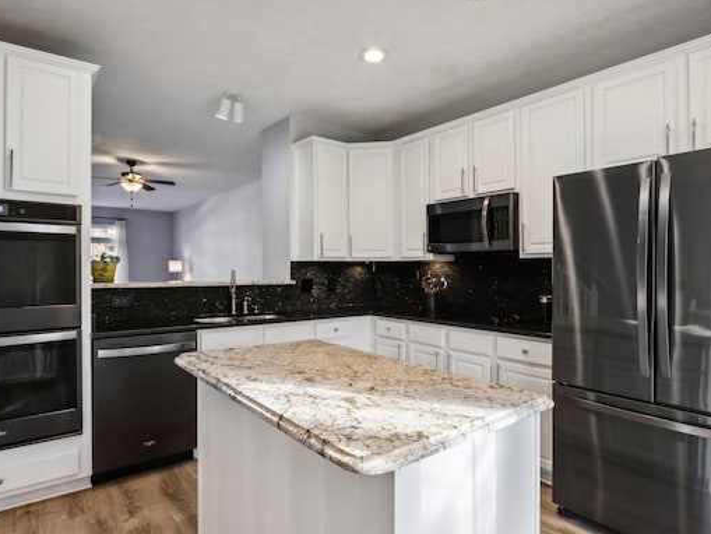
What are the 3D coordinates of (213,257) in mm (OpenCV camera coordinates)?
(-2722, -170, 8179)

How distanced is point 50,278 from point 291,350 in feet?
4.90

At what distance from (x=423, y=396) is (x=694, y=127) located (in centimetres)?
204

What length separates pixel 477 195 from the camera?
3.22 metres

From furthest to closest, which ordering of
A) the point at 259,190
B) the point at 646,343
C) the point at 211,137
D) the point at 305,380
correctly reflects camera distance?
the point at 259,190 → the point at 211,137 → the point at 646,343 → the point at 305,380

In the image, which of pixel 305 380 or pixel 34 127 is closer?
pixel 305 380

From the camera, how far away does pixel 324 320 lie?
351cm

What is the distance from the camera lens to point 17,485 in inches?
87.1

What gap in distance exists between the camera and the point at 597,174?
212 cm

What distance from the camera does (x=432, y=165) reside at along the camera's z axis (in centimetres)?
356

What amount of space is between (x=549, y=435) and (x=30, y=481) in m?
2.89

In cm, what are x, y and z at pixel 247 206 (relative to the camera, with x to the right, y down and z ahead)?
(-176, -99, 701)

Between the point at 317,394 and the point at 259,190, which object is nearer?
the point at 317,394

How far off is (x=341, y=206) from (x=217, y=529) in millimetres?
2814

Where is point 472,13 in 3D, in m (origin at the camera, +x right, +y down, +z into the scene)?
(0.61, -1.32, 2.31)

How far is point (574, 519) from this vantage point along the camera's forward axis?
2228mm

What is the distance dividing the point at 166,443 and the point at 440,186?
2.70 meters

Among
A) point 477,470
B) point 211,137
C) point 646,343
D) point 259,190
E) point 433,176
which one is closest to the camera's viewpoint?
point 477,470

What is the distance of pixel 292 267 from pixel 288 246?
239 millimetres

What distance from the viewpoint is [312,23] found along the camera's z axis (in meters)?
2.39

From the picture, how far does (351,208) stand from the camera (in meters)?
3.95

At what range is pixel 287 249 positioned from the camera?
12.8ft

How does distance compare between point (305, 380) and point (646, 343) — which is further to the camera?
point (646, 343)
